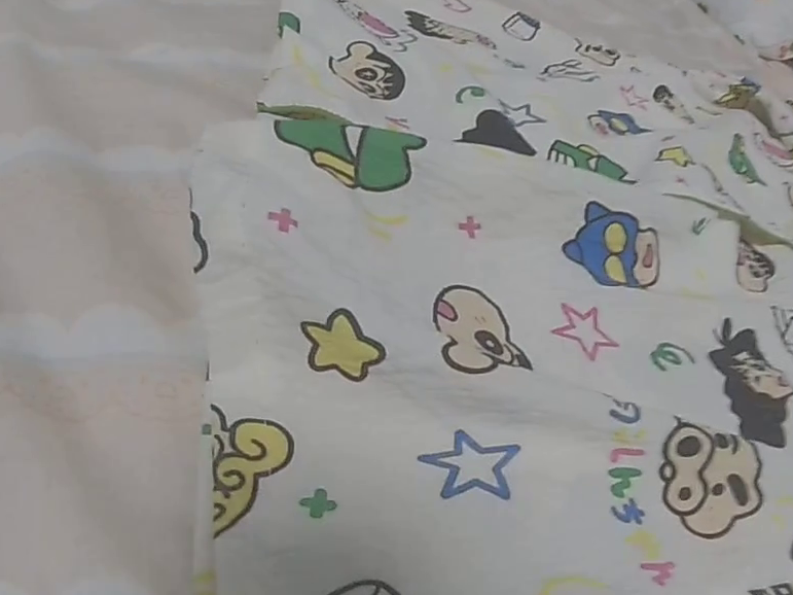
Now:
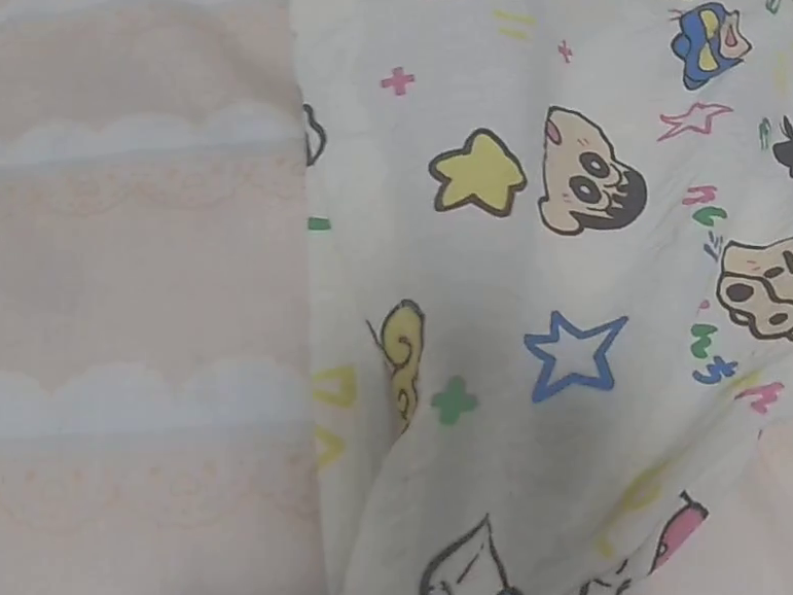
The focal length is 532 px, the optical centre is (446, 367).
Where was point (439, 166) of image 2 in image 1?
moved
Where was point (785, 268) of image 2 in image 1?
moved
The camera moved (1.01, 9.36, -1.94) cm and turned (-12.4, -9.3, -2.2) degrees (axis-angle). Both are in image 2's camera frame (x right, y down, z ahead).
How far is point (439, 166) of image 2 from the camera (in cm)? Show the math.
Same point in image 1: it moved, so can't triangulate
Depth by eye ≈ 12.5 cm
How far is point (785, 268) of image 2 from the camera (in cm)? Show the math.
Same point in image 1: it moved, so can't triangulate
Depth by eye ≈ 15.0 cm
